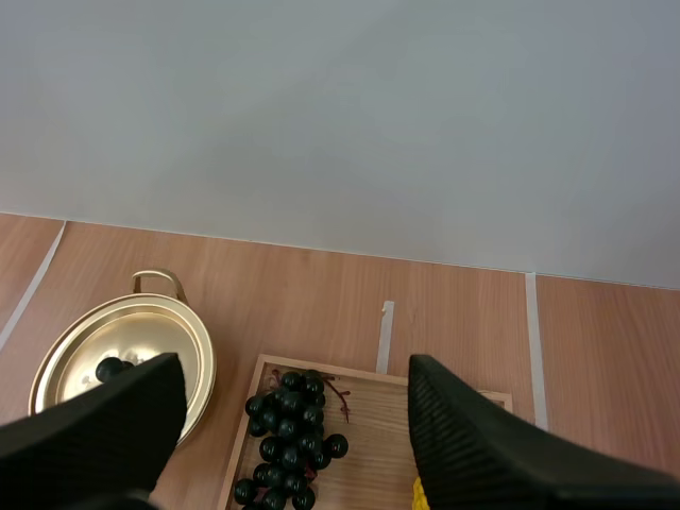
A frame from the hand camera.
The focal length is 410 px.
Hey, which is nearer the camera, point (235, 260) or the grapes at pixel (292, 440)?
The grapes at pixel (292, 440).
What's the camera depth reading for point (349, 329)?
47.3 cm.
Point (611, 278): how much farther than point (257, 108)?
14.1 cm.
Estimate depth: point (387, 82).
29.9 cm.
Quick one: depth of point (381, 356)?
45.6 cm.
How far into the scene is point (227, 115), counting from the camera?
35.1 cm.
